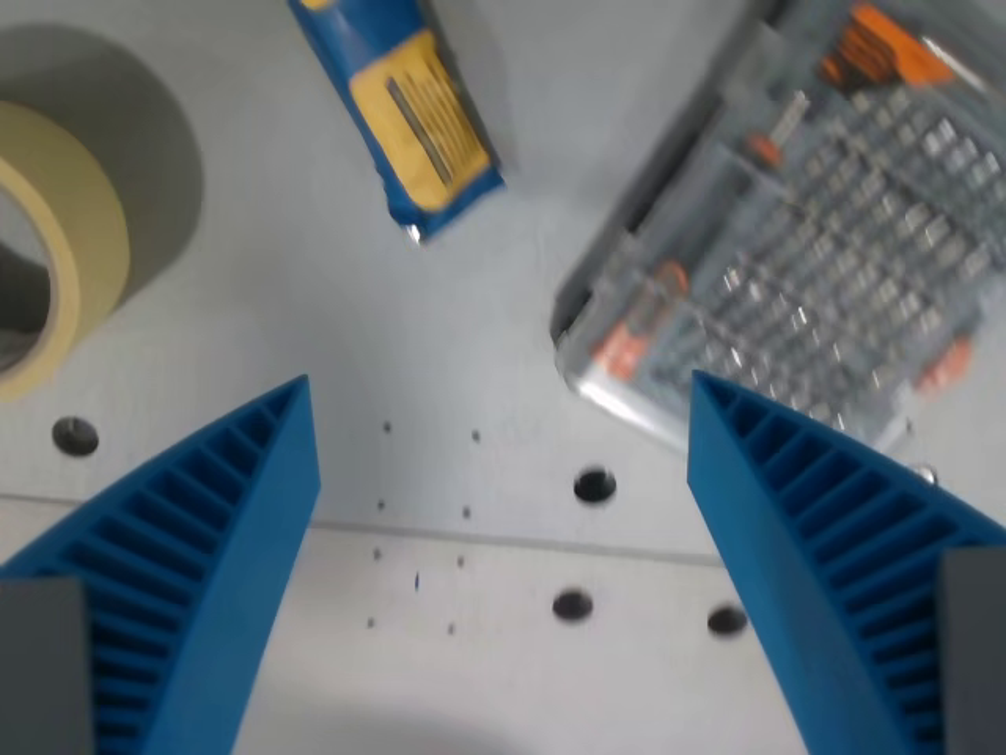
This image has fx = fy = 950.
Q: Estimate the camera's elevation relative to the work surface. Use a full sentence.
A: The camera is 34.5 cm above the work surface.
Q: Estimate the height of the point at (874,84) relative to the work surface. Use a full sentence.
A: Measured up from the work surface, the point at (874,84) is at 2.0 cm.
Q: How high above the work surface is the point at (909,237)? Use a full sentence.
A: Measured up from the work surface, the point at (909,237) is at 1.7 cm.
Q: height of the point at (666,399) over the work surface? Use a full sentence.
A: The point at (666,399) is 1.8 cm above the work surface.
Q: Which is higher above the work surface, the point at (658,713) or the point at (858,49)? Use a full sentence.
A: Of the point at (658,713) and the point at (858,49), the point at (858,49) is higher.
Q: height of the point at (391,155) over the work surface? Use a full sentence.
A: Relative to the work surface, the height of the point at (391,155) is 2.7 cm.
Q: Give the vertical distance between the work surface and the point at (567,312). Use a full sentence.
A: Relative to the work surface, the height of the point at (567,312) is 0.0 cm.
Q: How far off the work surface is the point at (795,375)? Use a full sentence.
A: Measured up from the work surface, the point at (795,375) is at 1.8 cm.
